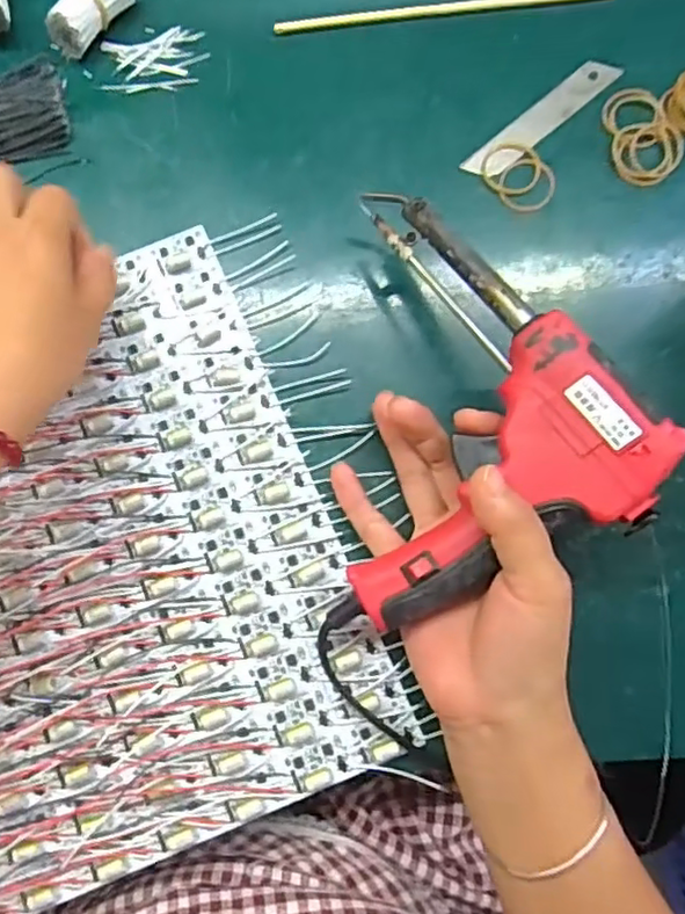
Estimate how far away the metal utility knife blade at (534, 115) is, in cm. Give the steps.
Edges: (471, 174), (609, 64)
True size ≈ 9.8 cm
Apparent size = sqrt((609 - 471)^2 + (174 - 64)^2) = 176 px
Focal length ≈ 700 px
Distance from the camera = focal length * true size / apparent size = 700 * 9.8 / 176 = 39.0 cm
